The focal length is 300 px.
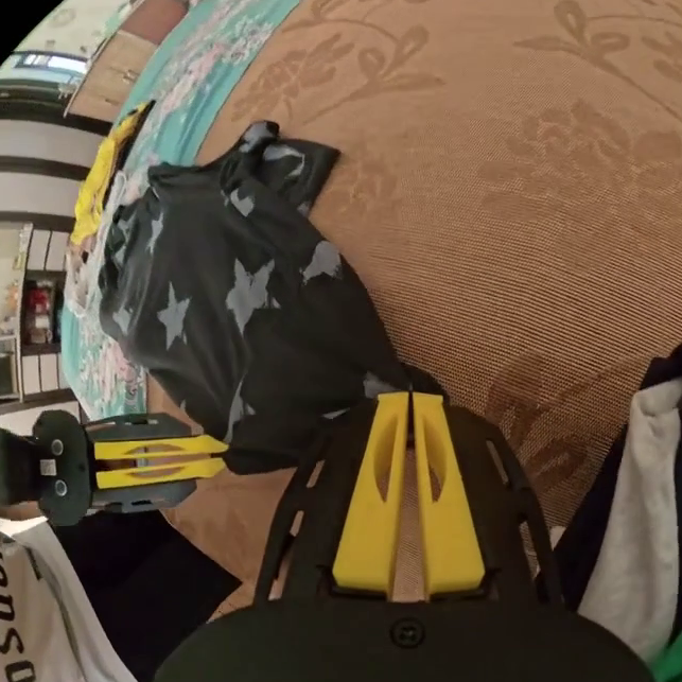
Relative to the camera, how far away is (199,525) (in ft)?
1.124

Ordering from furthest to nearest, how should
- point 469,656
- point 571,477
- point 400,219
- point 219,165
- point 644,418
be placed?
point 219,165 > point 400,219 > point 571,477 > point 644,418 > point 469,656

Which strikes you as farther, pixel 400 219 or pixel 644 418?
pixel 400 219

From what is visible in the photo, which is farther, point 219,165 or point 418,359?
point 219,165

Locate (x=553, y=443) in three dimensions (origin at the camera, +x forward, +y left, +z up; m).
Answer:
(0.159, -0.143, -0.066)

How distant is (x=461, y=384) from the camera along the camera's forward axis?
19.8 cm

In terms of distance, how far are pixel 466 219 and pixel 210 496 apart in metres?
0.407

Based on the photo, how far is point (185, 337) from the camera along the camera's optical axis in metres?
0.349

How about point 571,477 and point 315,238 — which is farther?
point 315,238

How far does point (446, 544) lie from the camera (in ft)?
0.179

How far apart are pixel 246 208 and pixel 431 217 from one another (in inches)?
7.68

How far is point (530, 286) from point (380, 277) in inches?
4.51

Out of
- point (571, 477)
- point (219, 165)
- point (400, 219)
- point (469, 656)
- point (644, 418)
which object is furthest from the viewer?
point (219, 165)

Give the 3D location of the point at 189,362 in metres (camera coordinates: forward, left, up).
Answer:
(0.345, 0.184, -0.019)

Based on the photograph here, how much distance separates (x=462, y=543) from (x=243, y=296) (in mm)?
294

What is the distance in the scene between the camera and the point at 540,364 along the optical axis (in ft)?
0.550

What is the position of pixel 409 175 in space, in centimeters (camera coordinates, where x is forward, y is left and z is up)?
(22.9, -5.0, 13.9)

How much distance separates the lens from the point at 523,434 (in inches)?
6.71

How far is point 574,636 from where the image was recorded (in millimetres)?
23

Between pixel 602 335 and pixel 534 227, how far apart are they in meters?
0.089

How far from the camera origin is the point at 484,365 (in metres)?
0.190

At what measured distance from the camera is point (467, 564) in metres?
0.049

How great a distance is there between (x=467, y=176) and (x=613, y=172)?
113mm
